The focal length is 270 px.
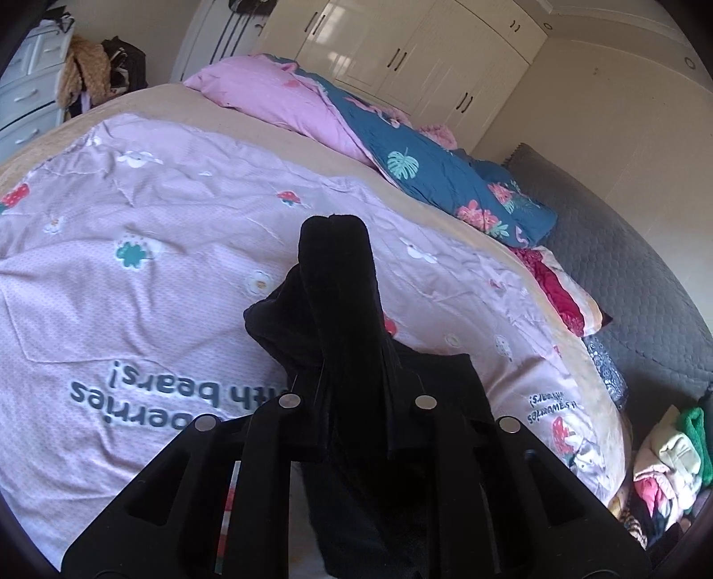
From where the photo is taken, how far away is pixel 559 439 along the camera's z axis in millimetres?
347

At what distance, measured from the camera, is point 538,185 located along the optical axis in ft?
4.937

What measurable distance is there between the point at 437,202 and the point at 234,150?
72.8 centimetres

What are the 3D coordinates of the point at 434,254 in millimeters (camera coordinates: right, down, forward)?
(175, -67, 596)

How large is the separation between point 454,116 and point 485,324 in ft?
8.516

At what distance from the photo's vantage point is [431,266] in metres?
0.537

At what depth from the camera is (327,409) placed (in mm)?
78

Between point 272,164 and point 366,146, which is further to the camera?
point 366,146

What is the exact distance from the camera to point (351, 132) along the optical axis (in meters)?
0.881

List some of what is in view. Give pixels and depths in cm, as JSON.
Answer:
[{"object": "black sock", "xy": [338, 290], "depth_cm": 8.5}, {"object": "pink printed quilt", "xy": [178, 222], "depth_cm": 29.0}]

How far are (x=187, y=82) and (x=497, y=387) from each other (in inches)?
58.76

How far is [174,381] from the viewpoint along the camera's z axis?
18.2 cm

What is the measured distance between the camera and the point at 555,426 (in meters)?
0.370

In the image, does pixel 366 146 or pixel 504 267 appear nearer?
pixel 504 267

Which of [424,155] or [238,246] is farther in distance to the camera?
[424,155]

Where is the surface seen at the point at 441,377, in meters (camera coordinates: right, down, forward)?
(0.102, 0.112, 0.305)

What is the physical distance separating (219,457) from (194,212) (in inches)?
13.65

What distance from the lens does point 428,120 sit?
2291 mm
